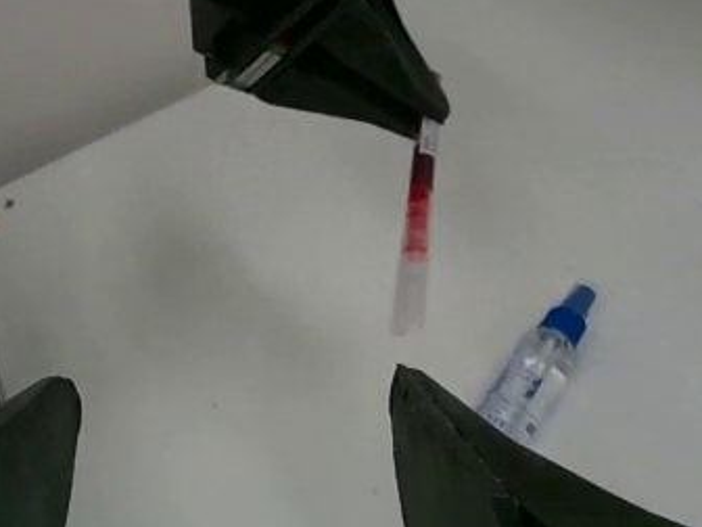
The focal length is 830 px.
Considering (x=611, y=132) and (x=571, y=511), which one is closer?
(x=571, y=511)

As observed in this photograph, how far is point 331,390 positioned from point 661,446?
6.78 inches

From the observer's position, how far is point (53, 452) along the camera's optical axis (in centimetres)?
12.6

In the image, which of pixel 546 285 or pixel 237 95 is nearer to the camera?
pixel 546 285

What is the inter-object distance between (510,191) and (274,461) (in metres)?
0.243

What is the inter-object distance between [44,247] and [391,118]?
36.8 centimetres

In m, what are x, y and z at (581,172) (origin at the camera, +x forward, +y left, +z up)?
(0.563, -0.150, 0.059)

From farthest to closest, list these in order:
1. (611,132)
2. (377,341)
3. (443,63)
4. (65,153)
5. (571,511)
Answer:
(65,153) > (443,63) > (611,132) > (377,341) > (571,511)

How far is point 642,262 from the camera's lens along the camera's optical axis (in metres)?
0.498

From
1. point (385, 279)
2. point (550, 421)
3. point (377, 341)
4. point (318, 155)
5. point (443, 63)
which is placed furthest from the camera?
point (443, 63)

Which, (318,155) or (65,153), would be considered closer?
(318,155)

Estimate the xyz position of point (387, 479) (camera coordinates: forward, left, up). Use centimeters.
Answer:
(42.5, -1.8, -11.1)

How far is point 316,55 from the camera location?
12.53 inches

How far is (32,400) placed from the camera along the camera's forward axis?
121 mm

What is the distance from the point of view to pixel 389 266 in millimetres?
533

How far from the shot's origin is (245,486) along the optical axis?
17.16 inches

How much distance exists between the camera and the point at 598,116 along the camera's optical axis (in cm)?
60.1

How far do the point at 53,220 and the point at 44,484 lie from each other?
549mm

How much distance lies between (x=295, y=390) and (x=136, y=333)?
12.3 centimetres

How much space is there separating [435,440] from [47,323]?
49.2 cm

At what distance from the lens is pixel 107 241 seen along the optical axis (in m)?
0.601

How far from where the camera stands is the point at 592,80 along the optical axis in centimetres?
63.1

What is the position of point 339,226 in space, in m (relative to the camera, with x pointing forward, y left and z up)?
(0.567, 0.009, 0.025)
